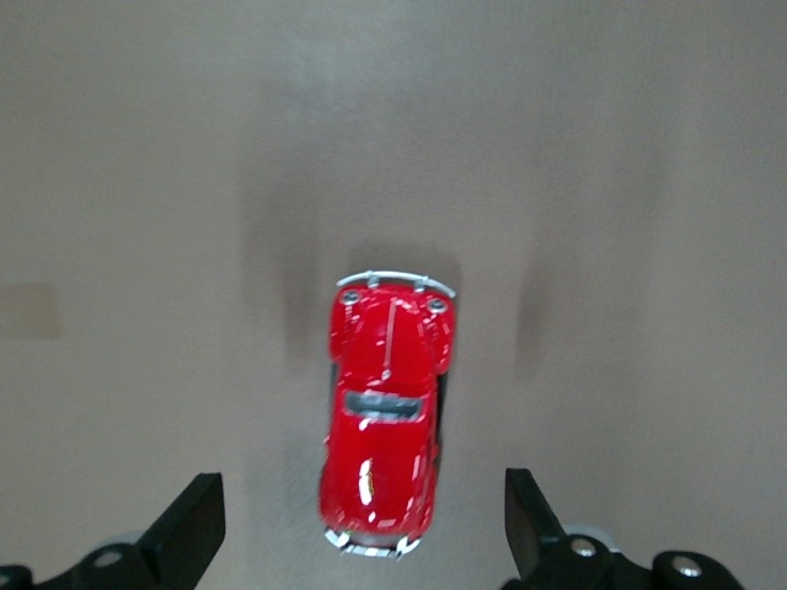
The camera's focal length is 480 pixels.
Query: Give the two-axis move, ignoring depth, that centers the gripper on the toy at pixel (385,418). Measure in millimetres. Use a full sentence. Don't guess: give "not visible" if it isn't shown.
Result: The planar move that aligns the end effector with the toy at pixel (385,418) is 6 mm to the right and 23 mm up.
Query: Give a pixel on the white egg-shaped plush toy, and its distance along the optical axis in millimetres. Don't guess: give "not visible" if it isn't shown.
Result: not visible
